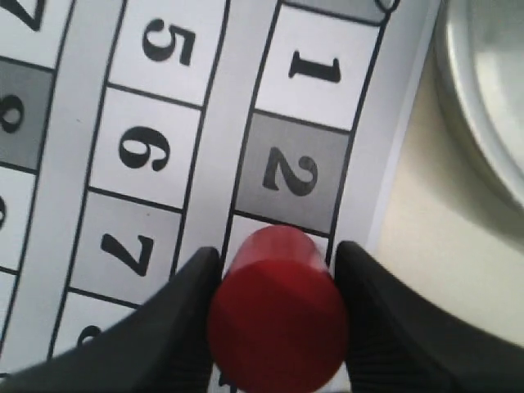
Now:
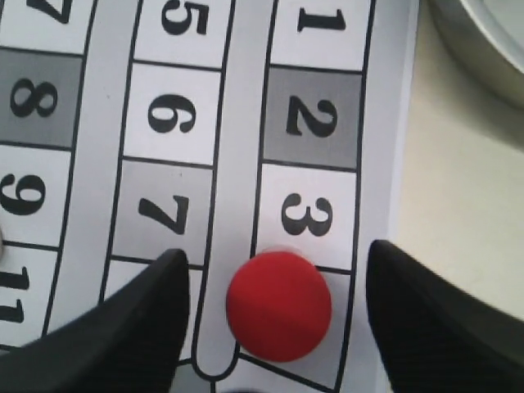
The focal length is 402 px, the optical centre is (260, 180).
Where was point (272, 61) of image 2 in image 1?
[257, 106]
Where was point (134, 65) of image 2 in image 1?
[108, 89]
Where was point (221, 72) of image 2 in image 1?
[201, 110]
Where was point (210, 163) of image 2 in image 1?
[180, 206]
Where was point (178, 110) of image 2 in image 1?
[151, 146]
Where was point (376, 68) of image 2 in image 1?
[365, 131]
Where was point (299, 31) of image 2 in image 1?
[290, 77]
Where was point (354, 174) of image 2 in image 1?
[326, 239]
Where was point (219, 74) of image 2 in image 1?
[198, 112]
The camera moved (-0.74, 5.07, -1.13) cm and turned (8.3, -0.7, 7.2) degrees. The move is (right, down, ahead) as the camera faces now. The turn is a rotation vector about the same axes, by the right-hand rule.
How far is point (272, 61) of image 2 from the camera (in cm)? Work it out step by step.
Same point in image 1: (257, 106)
Lens distortion: small
Corrected for the turn = (257, 106) rotated by (-8.3, 0.7, -7.2) degrees = (256, 166)
Disparity in y = 166 − 61 = 105 px
Pixels from centre = 166 − 180 = -14 px
Depth = (focal length × move down − pixels from centre × move ahead) / disparity = (402 × 5.07 − (-14) × (-1.13)) / 105 = (2038.14 − 15.82) / 105 = 2022.32 / 105 = 19.3 cm
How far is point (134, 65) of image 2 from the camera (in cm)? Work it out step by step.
Same point in image 1: (108, 89)
Lens distortion: small
Corrected for the turn = (108, 89) rotated by (-8.3, 0.7, -7.2) degrees = (110, 168)
Disparity in y = 168 − 65 = 103 px
Pixels from centre = 168 − 180 = -12 px
Depth = (focal length × move down − pixels from centre × move ahead) / disparity = (402 × 5.07 − (-12) × (-1.13)) / 103 = (2038.14 − 13.56) / 103 = 2024.58 / 103 = 19.7 cm
